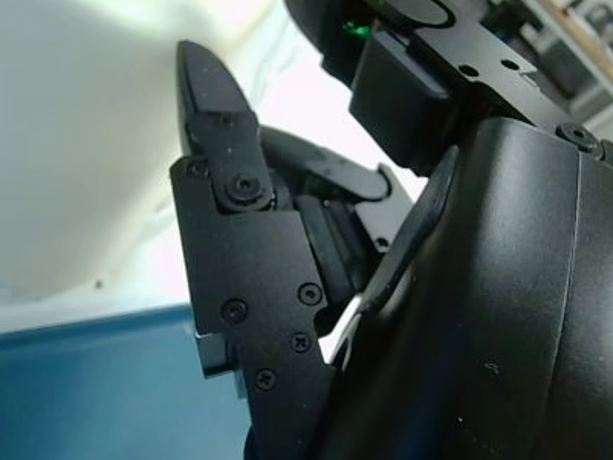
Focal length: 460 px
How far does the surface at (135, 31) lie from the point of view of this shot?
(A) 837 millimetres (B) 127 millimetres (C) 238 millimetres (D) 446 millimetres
B
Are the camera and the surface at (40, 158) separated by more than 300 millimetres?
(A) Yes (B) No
B
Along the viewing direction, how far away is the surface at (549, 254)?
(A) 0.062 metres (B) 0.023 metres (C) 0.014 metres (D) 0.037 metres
A
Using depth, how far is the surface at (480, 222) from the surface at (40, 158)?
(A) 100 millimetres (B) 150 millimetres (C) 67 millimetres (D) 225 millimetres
B
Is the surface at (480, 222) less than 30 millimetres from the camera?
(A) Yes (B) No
B
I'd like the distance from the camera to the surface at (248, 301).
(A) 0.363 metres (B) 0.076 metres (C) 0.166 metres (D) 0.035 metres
B
